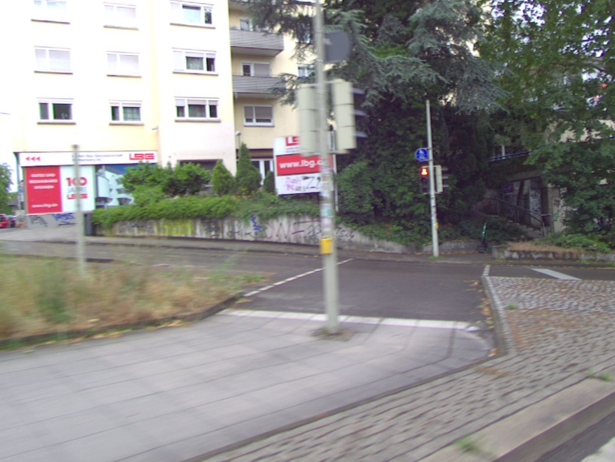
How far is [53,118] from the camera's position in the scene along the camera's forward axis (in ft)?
94.2

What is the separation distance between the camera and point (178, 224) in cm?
2176

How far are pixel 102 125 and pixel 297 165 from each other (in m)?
15.0

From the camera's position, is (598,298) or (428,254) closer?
(598,298)

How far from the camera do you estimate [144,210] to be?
73.9 feet

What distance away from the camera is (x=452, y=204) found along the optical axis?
72.1ft

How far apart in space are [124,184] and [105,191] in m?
5.82

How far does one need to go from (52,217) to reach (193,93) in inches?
408

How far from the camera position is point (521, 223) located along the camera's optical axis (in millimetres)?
25575

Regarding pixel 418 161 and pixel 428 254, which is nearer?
pixel 428 254

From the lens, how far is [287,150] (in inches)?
809

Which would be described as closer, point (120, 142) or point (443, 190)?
point (443, 190)

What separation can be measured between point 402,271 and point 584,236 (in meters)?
8.00

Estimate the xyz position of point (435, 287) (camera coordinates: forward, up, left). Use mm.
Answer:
(10348, -1035, -2480)

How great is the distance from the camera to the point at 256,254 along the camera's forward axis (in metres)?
17.4

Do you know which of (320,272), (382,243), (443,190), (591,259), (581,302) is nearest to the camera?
(581,302)

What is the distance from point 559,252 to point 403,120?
6.79 metres

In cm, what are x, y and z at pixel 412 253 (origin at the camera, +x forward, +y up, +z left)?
(1848, -75, -363)

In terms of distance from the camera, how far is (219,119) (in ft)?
103

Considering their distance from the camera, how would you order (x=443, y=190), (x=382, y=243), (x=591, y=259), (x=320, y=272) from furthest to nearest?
(x=443, y=190) → (x=382, y=243) → (x=591, y=259) → (x=320, y=272)

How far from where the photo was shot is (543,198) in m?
30.1

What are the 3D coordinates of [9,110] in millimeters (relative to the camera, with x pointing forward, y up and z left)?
(27680, 6180, 15978)

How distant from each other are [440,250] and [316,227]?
4.67m
